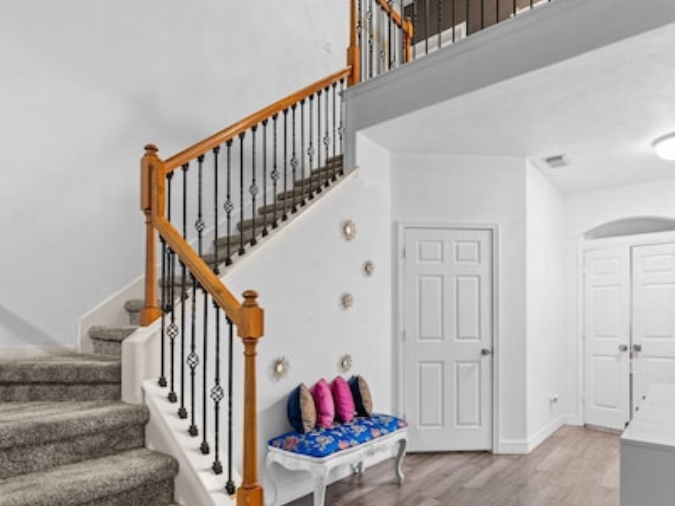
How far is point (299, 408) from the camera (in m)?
3.145
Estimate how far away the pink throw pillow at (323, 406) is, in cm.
325.0
